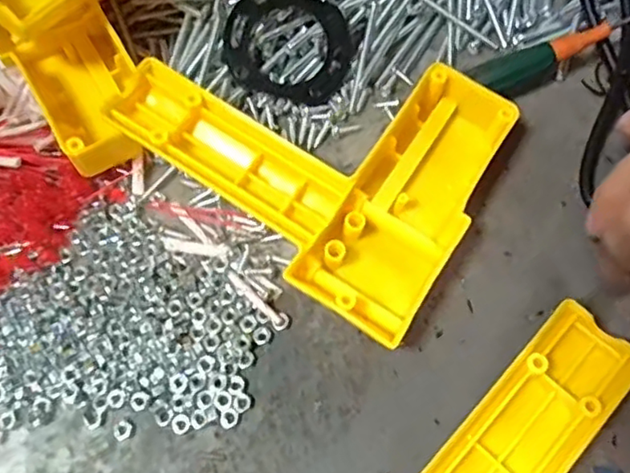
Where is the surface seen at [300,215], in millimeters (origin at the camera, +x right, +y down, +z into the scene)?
(-6, -8, 242)

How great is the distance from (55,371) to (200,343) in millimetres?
57

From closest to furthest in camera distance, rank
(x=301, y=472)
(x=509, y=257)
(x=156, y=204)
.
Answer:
1. (x=301, y=472)
2. (x=509, y=257)
3. (x=156, y=204)

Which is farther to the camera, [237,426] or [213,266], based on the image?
[213,266]

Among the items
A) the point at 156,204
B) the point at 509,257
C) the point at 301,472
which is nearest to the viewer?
the point at 301,472

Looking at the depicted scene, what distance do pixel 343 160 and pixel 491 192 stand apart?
0.222 ft

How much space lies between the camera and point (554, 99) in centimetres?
27.8

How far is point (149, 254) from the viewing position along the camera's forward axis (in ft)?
0.86

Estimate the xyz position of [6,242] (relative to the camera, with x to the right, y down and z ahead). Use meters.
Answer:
(-0.131, 0.002, 0.266)

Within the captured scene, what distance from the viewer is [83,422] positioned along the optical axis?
239 mm

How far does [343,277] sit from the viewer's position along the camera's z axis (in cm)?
24.3

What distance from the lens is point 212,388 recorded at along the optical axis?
0.24 metres

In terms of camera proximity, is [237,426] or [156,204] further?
[156,204]

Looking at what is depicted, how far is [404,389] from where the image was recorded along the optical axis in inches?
9.14

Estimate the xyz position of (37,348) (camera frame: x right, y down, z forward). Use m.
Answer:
(-0.110, 0.044, 0.249)

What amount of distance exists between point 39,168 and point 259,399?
14.2 centimetres

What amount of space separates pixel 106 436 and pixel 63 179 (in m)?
0.11

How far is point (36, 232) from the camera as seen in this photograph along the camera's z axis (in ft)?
0.88

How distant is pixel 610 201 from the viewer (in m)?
0.20

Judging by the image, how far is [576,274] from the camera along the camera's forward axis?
24.2cm

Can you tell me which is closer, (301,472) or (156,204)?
(301,472)

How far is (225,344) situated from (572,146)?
17.2 cm

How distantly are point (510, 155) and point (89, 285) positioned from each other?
190 millimetres
